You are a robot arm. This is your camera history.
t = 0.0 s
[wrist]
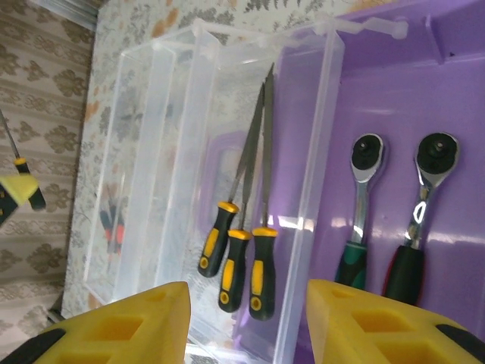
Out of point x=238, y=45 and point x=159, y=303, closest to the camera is point x=159, y=303.
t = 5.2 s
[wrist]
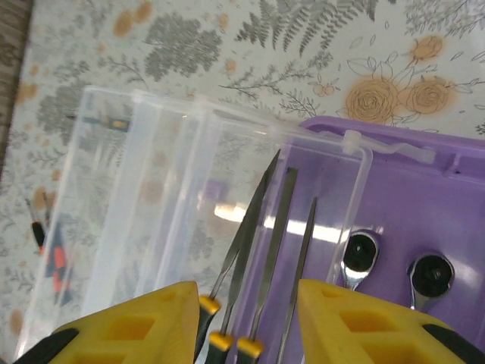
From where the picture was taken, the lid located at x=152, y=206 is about 21 cm away.
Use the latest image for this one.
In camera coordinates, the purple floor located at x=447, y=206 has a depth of 21 cm.
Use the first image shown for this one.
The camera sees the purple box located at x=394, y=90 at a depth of 24 cm.
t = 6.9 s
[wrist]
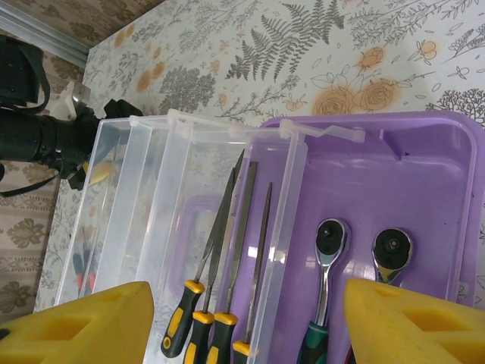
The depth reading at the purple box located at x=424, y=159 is 22 cm.
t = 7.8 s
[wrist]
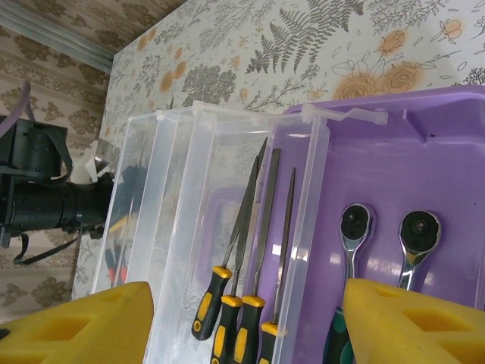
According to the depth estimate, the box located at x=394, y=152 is 25 cm from the camera.
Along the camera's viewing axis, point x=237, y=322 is 23 cm out.
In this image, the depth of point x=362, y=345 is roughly 8 cm.
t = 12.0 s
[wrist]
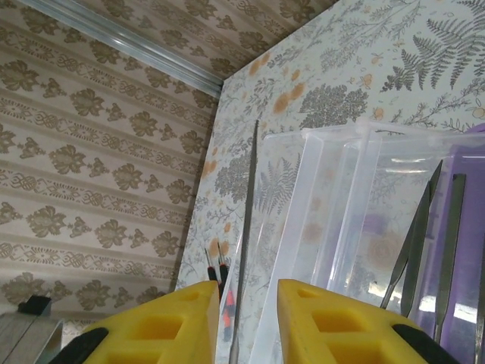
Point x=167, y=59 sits 77 cm from the camera.
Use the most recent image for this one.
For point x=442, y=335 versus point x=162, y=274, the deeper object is point x=162, y=274.
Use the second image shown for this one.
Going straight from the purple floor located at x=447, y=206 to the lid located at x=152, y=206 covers 21 cm.
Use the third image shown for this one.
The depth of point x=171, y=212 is 22 cm.
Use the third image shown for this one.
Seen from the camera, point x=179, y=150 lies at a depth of 22 cm.
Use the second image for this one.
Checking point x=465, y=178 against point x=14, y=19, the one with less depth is point x=465, y=178.
